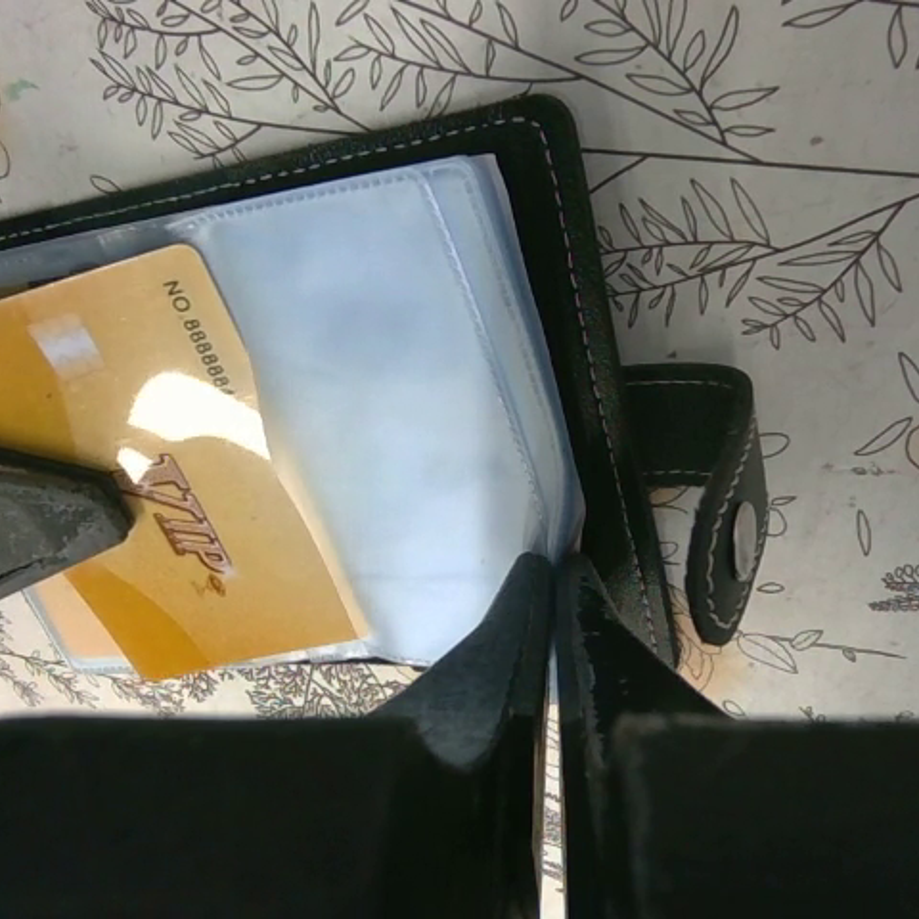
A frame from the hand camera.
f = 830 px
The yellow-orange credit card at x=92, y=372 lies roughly 9 cm from the fingertips.
